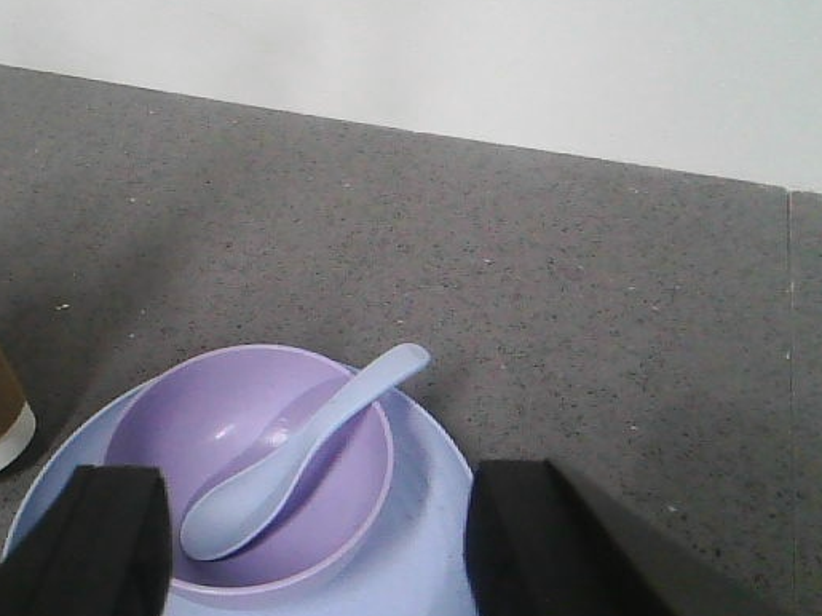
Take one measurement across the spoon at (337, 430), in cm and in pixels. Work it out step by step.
Real size ≈ 14.9 cm
Edges: (186, 551), (430, 356)
Size in pixels = √((430 - 186)² + (551 - 356)²) = 312 px
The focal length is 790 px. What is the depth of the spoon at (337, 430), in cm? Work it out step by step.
Depth = focal length · real size / size in pixels = 790 · 14.9 / 312 = 37.7 cm
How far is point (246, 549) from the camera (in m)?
0.380
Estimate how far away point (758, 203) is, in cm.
56.1
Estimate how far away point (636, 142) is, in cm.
59.0
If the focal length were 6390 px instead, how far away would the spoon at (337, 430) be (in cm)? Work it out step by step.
Depth = focal length · real size / size in pixels = 6390 · 14.9 / 312 = 305.2 cm
